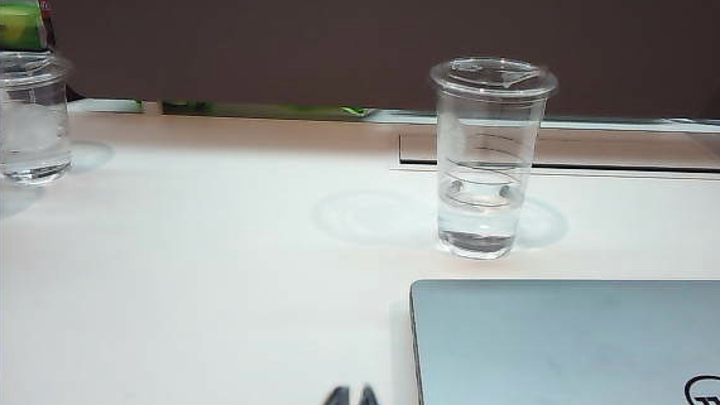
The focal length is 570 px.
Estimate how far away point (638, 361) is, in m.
0.331
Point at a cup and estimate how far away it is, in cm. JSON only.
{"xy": [493, 97], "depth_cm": 39.2}
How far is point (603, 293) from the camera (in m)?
0.390
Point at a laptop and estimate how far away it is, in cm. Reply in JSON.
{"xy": [665, 380], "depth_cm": 31.9}
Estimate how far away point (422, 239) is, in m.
0.485
